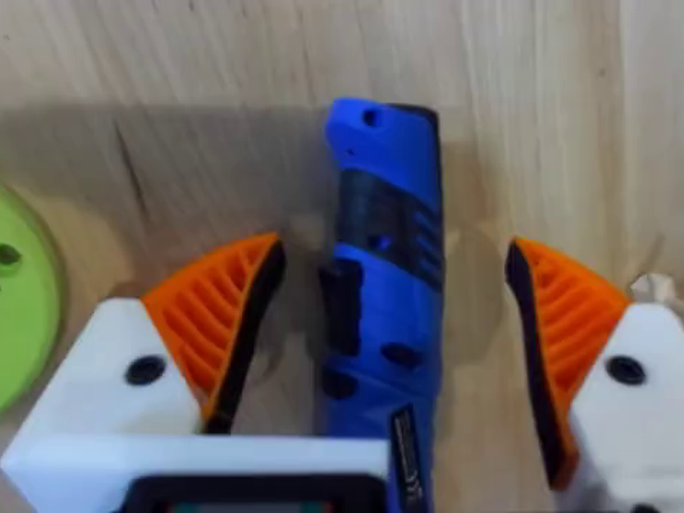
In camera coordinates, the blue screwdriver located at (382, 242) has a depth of 174 millimeters.
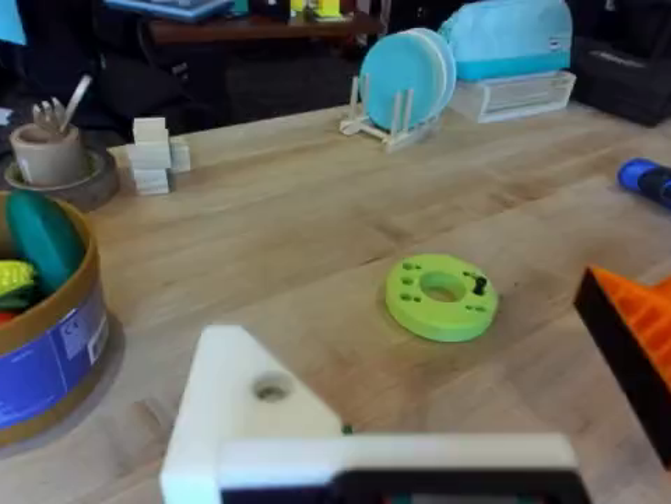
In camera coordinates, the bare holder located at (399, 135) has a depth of 650 millimeters.
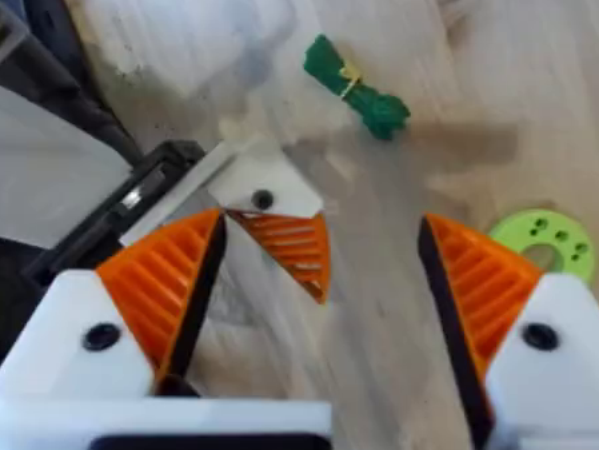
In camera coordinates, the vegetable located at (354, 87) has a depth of 389 millimeters.
